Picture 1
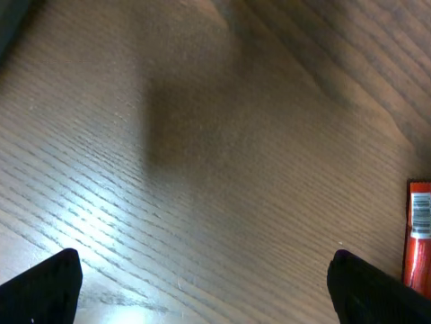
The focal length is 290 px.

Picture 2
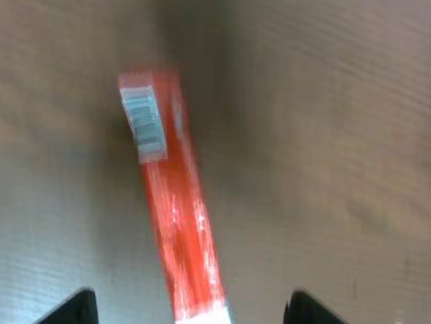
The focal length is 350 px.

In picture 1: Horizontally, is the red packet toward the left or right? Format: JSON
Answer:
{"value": "right"}
